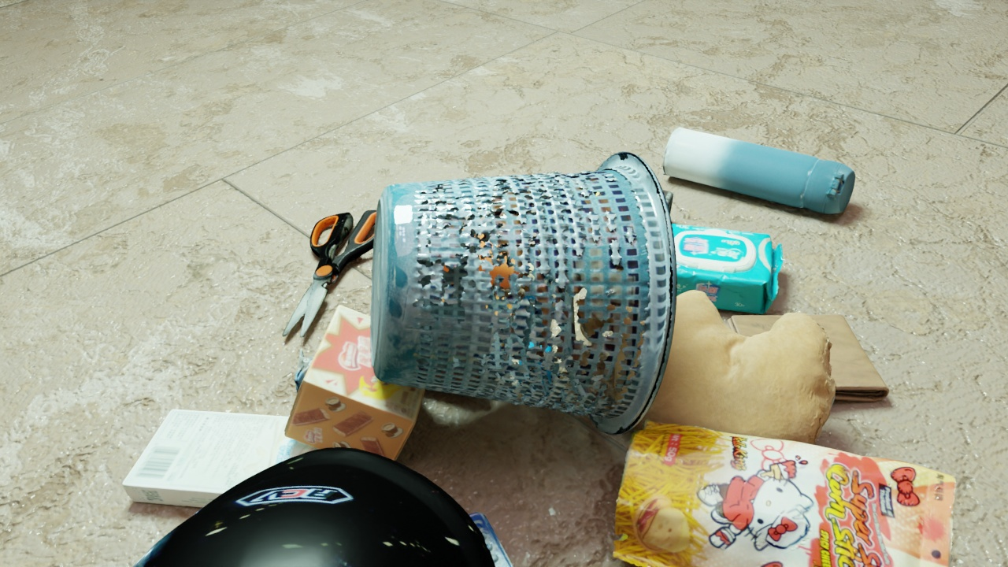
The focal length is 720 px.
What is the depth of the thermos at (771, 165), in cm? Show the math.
Edge pixels: (665, 151), (852, 192)
Real size parallel to the image plane ≈ 23.4 cm
Apparent size = √((852 - 665)² + (192 - 151)²) = 191 px
Depth = focal length · real size / apparent size = 720 · 23.4 / 191 = 88.2 cm
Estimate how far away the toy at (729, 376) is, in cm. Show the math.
Edge pixels: (667, 355), (836, 393)
Real size parallel to the image plane ≈ 14.5 cm
Apparent size = √((836 - 667)² + (393 - 355)²) = 173 px
Depth = focal length · real size / apparent size = 720 · 14.5 / 173 = 60.3 cm
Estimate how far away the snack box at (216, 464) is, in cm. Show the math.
Edge pixels: (151, 438), (311, 449)
Real size parallel to the image plane ≈ 13.7 cm
Apparent size = √((311 - 151)² + (449 - 438)²) = 160 px
Depth = focal length · real size / apparent size = 720 · 13.7 / 160 = 61.6 cm
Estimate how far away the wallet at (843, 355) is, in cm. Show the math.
Edge pixels: (754, 315), (880, 400)
Real size parallel to the image plane ≈ 13.8 cm
Apparent size = √((880 - 754)² + (400 - 315)²) = 152 px
Depth = focal length · real size / apparent size = 720 · 13.8 / 152 = 65.4 cm
